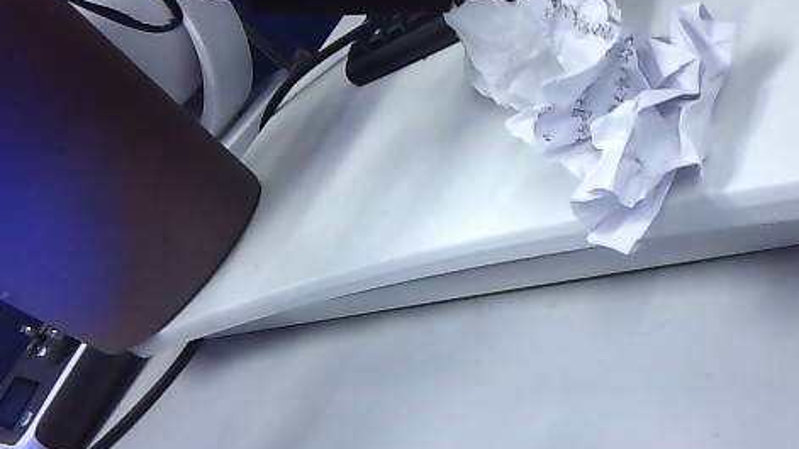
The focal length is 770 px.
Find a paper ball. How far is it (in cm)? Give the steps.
Position in the image: (601, 88)
Opposite edges: (527, 143), (698, 4)
Size in the image = √((698 - 527)² + (143 - 4)²) = 220 px
Actual size ≈ 7.4 cm
Distance = focal length × actual size / size in the image = 770 × 7.4 / 220 = 25.9 cm
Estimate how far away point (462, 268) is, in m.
0.34
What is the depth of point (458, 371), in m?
0.36
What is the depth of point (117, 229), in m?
0.48
